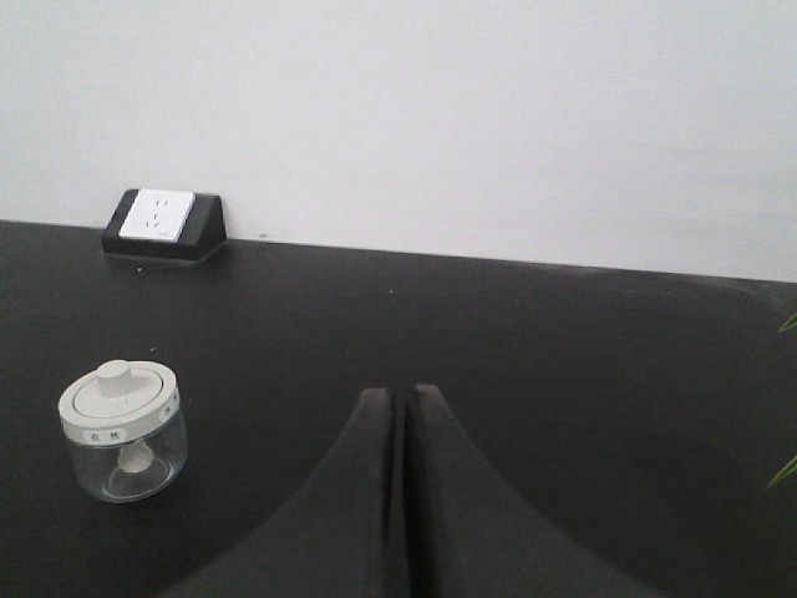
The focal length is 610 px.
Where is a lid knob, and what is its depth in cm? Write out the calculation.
Pixel: (115, 376)
Endpoints: (111, 360), (119, 394)
Size in the image = √((119 - 111)² + (394 - 360)²) = 35 px
Real size ≈ 2.6 cm
Depth = focal length × real size / size in the image = 610 × 2.6 / 35 = 45.3 cm
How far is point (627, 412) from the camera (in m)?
0.562
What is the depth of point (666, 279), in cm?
81.4
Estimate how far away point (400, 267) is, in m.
0.836
